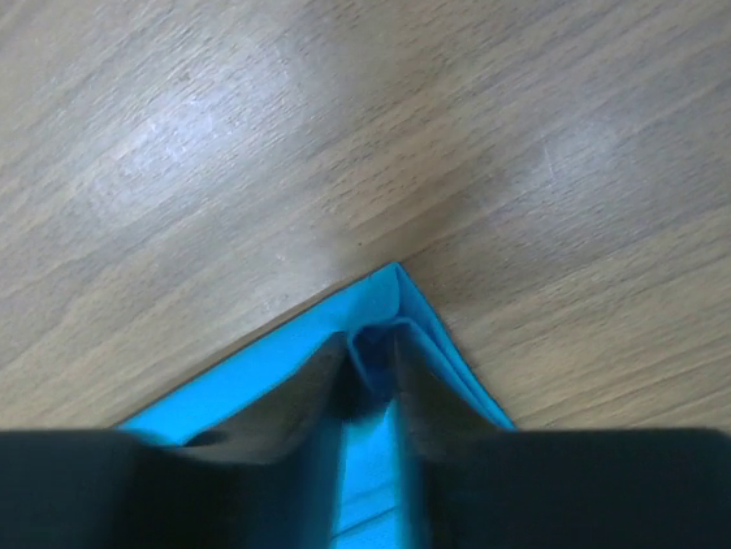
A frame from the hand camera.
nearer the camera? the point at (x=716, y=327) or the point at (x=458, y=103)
the point at (x=458, y=103)
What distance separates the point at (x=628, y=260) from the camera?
roughly 144 millimeters
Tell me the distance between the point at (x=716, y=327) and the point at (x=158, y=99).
roughly 173 millimeters
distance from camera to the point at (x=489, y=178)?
roughly 136 millimeters
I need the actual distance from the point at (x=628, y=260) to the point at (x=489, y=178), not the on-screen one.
roughly 48 millimeters
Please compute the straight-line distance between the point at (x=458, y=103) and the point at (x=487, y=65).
roughly 11 millimeters
